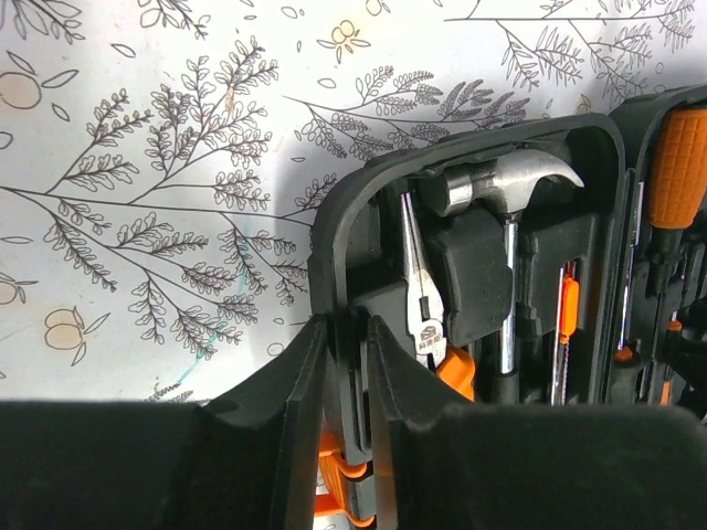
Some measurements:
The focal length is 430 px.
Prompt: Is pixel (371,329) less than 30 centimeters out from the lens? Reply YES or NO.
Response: YES

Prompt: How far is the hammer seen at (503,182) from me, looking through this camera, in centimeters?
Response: The camera is 16.0 centimeters from the hammer seen at (503,182).

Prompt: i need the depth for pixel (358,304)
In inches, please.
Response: That's 5.5 inches.

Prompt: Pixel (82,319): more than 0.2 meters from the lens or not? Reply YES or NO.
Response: NO

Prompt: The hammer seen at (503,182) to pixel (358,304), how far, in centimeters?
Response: ~7.3 centimeters

